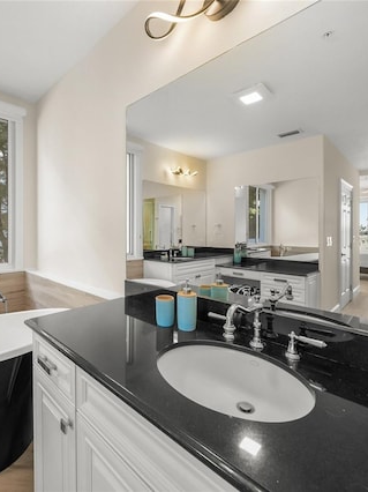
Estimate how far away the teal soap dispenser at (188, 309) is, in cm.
118.6
